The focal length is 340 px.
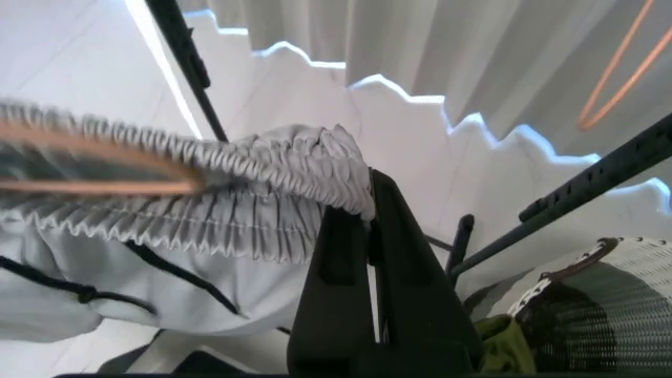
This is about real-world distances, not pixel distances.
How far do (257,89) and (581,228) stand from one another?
1228 millimetres

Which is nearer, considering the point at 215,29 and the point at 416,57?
the point at 416,57

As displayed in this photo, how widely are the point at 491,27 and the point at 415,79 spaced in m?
0.319

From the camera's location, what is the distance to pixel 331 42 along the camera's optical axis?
124.3cm

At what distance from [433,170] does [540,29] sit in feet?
1.637

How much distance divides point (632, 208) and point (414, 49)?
909 mm

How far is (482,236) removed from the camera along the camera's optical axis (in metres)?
1.072

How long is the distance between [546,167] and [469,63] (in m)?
0.472

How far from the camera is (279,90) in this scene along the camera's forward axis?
1.295m

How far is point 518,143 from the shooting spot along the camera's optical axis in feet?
3.962

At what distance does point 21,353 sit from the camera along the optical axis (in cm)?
90.2

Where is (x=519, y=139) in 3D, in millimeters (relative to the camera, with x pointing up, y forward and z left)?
(179, 1211, -674)

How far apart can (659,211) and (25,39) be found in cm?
245.1

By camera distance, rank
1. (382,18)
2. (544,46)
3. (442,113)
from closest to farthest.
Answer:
(544,46), (382,18), (442,113)

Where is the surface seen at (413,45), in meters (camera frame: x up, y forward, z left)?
(0.464, 1.092, -0.262)

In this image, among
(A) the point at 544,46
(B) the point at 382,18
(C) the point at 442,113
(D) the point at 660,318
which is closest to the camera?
(D) the point at 660,318

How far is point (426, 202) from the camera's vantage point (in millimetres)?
1119

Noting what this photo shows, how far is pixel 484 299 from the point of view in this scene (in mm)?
819

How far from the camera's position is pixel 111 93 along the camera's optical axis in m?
1.264

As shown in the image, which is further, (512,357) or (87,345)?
(87,345)

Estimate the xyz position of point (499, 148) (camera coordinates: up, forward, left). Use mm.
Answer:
(144, 1203, -597)

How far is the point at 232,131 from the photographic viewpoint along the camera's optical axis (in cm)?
121.0

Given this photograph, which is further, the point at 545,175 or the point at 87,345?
the point at 545,175
